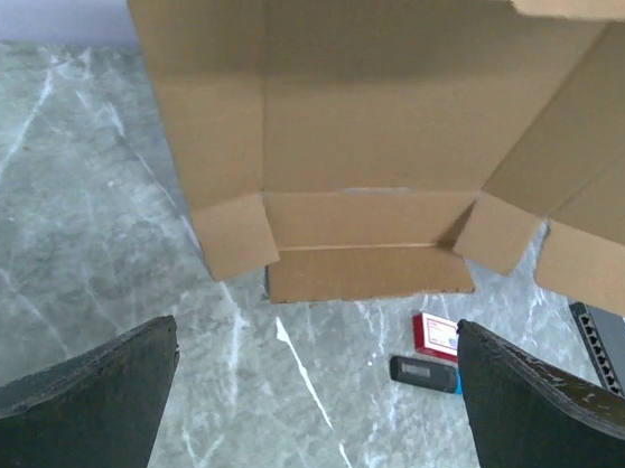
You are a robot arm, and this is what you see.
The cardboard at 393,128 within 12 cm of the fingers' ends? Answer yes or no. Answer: No.
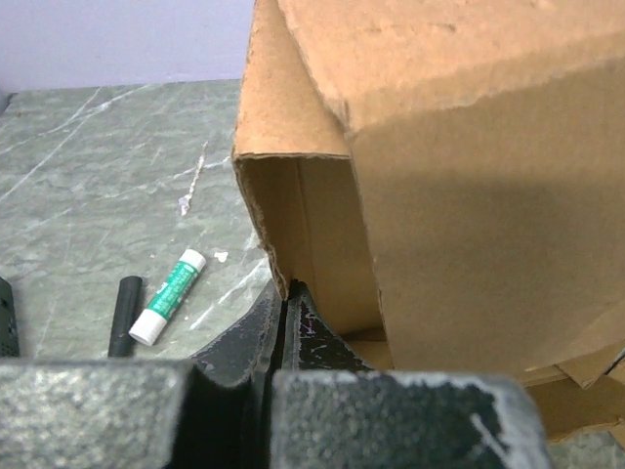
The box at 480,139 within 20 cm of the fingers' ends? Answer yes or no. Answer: Yes.
